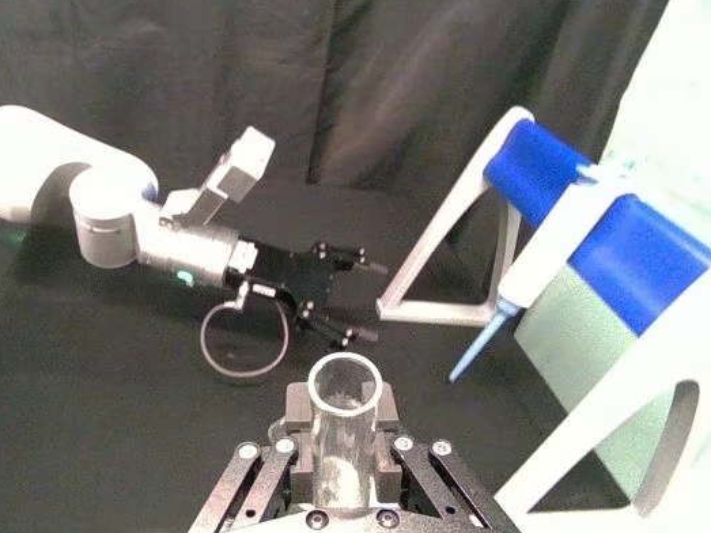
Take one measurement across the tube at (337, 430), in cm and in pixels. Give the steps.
True span: about 1.9 cm
Opposite edges: (311, 430), (375, 430)
Apparent span = 375 - 311 = 64 px
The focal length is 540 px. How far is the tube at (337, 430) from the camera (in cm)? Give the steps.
Depth = focal length * true span / apparent span = 540 * 1.9 / 64 = 16.0 cm
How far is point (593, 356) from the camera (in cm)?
92.5
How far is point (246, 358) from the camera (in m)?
0.56
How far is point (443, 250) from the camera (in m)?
0.83
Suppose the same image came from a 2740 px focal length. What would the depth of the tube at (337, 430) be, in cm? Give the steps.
Depth = focal length * true span / apparent span = 2740 * 1.9 / 64 = 81.3 cm
